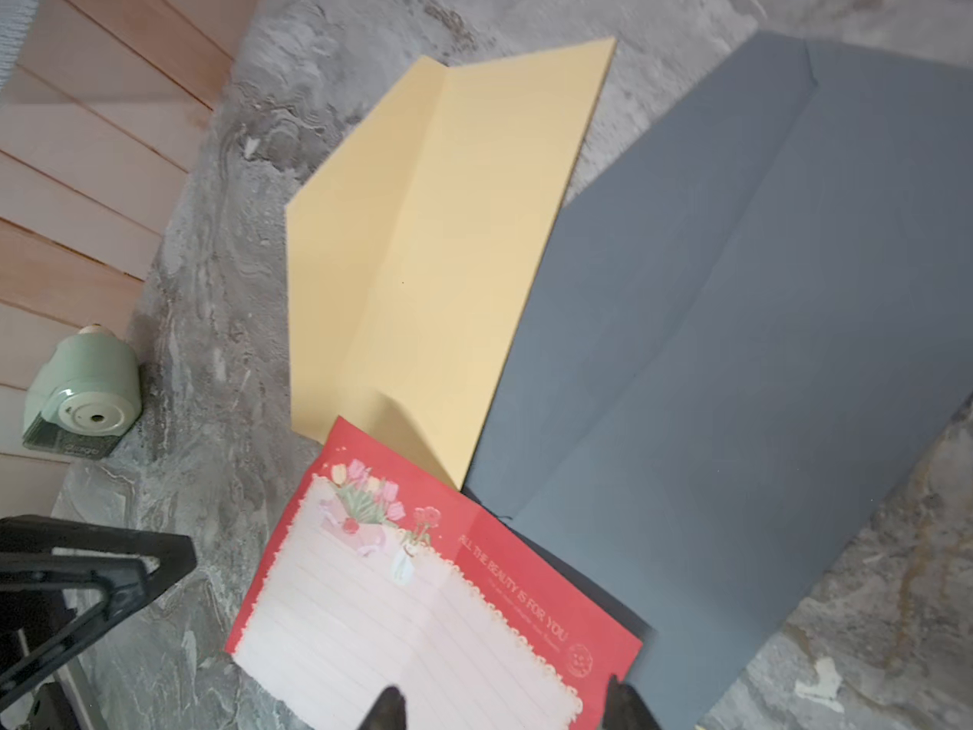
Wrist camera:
Which way should a virtual pan shift the view, right or left, so that the envelope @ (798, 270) drifts toward the centre? -> right
Which direction, left or right, would you tug the envelope to get it nearer the middle of the image? -> left
